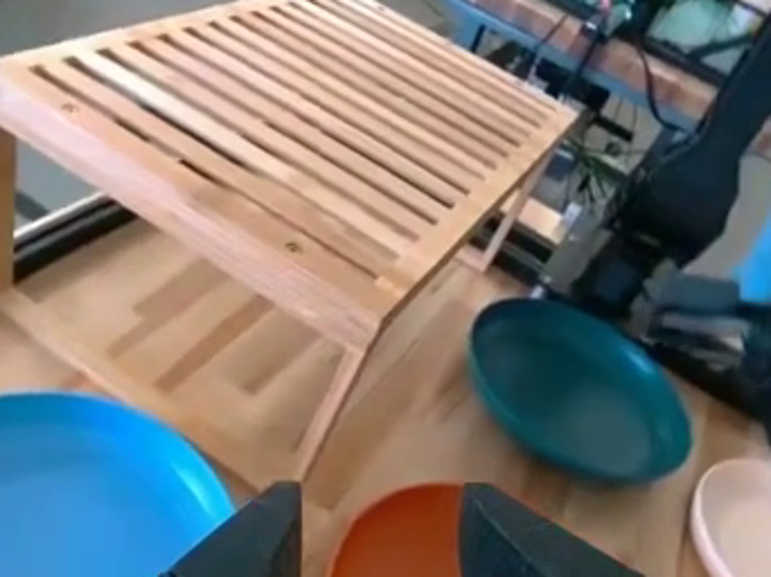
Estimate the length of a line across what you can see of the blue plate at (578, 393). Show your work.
Real size ≈ 19.4 cm
Edges: (471, 339), (689, 448)
Size in the image = √((689 - 471)² + (448 - 339)²) = 244 px
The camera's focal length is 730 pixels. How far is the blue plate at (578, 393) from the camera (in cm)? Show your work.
Distance = focal length × real size / size in the image = 730 × 19.4 / 244 = 58.0 cm
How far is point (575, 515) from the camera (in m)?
0.532
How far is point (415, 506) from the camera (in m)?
0.460
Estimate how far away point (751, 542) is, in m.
0.576
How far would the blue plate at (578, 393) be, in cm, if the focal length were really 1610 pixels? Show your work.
Distance = focal length × real size / size in the image = 1610 × 19.4 / 244 = 128.0 cm
